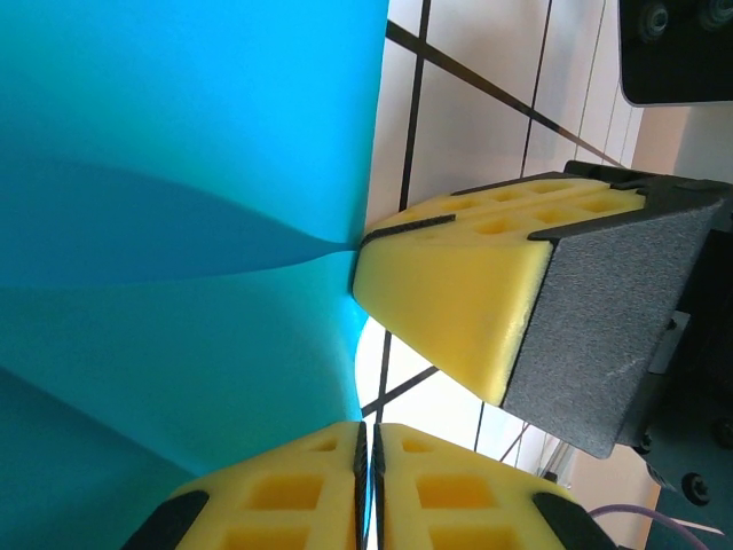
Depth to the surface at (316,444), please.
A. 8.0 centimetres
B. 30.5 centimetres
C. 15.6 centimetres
A
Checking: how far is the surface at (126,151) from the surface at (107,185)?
0.5 centimetres
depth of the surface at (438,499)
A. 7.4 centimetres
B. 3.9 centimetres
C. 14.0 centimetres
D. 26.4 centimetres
A
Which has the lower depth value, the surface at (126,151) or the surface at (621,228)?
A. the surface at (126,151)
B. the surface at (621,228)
A
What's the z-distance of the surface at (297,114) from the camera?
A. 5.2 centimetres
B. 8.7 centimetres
B
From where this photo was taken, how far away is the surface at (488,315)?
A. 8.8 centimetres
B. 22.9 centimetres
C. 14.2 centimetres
A
